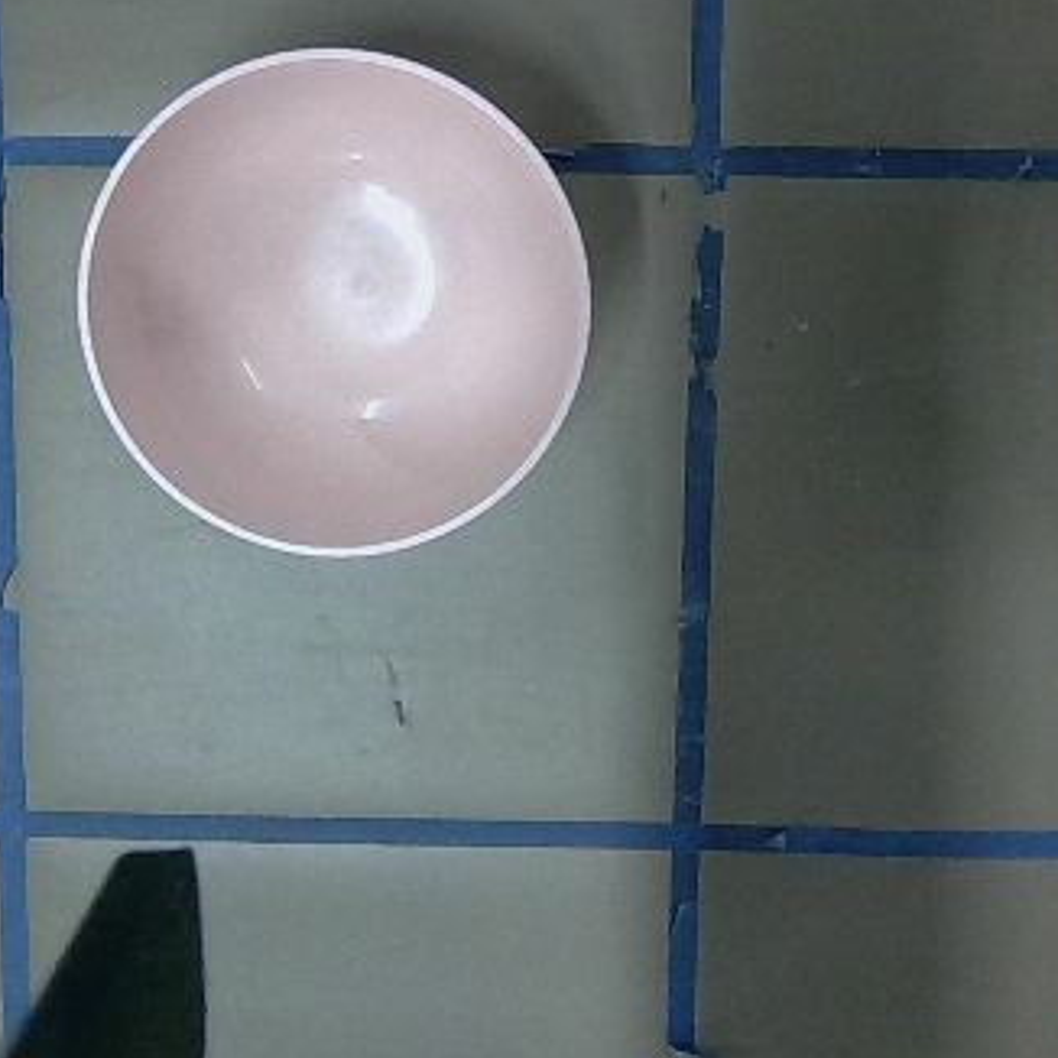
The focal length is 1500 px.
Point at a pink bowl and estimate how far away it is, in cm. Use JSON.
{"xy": [332, 290], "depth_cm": 49.8}
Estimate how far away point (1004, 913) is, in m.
0.535
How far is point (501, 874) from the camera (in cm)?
53.6
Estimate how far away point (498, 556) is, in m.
0.519
